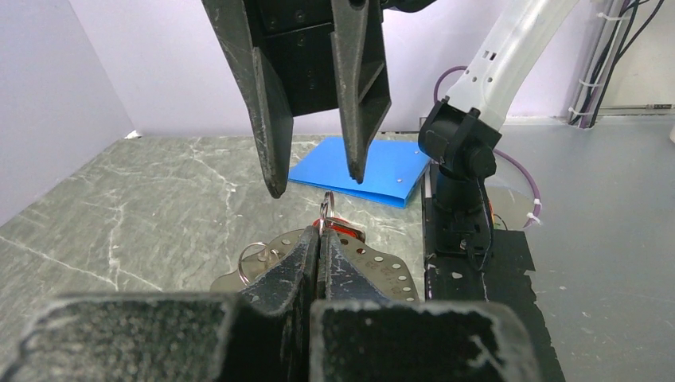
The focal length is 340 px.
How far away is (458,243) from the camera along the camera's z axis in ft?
1.416

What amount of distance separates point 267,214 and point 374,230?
0.171 metres

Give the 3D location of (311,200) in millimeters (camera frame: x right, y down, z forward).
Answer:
(-40, 11, 553)

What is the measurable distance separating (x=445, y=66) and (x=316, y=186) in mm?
347

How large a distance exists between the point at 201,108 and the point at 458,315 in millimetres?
867

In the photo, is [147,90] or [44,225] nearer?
[44,225]

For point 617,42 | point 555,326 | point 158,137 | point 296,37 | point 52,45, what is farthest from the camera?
point 158,137

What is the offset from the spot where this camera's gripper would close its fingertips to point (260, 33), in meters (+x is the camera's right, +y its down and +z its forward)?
(-0.032, -0.096, 0.020)

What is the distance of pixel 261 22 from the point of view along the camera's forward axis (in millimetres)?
174

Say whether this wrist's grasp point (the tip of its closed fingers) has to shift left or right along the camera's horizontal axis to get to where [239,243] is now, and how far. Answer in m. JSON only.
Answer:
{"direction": "left", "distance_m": 0.132}

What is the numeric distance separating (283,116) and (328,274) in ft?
0.368

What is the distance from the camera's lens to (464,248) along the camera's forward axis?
0.424 m

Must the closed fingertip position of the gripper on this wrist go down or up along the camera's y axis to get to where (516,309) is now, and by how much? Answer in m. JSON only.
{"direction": "down", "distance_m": 0.105}

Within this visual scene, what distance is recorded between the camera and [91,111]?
2.466ft

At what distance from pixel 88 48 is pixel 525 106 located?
36.63 inches

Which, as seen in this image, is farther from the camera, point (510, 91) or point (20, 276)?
point (20, 276)

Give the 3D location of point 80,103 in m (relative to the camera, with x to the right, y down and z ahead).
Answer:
(-0.549, -0.192, 0.729)

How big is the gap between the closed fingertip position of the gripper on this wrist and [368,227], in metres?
0.345

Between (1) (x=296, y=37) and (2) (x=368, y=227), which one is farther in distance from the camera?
(2) (x=368, y=227)

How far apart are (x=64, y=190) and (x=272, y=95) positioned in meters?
0.703

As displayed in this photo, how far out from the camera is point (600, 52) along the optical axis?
575 millimetres

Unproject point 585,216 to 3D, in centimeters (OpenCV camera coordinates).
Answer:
(33.3, 3.2, 45.6)

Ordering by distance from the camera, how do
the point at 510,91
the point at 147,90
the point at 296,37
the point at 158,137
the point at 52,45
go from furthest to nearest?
the point at 158,137, the point at 147,90, the point at 52,45, the point at 510,91, the point at 296,37

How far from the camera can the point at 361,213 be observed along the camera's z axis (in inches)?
20.24

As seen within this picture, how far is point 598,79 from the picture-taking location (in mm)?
596

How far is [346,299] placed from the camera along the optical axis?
7.4cm

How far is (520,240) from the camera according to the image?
432 mm
